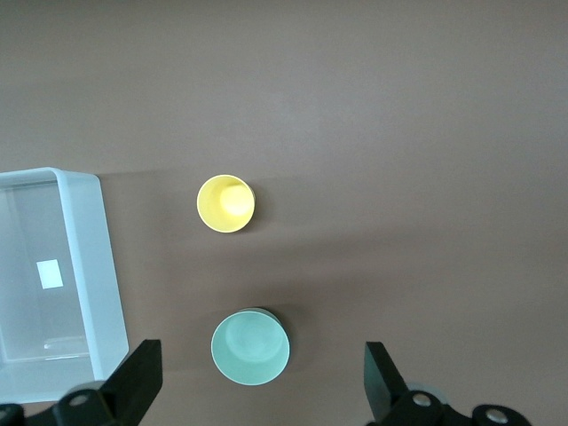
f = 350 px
camera range to the surface at 240,351 (centimetres): 56
the surface at 515,192 distance to camera (centimetres): 51
the surface at 353,111 distance to camera (centimetres): 51
estimated 3D distance, the surface at 363,202 to the surface at 254,341 (centimetres): 29
the surface at 31,148–the surface at 515,192 distance (centimetres): 75
camera-to-surface at 254,341 distance (centimetres): 56
the surface at 240,351 to the surface at 185,388 straight line (centimetres): 13
distance from camera to the surface at 363,202 (centimetres): 53
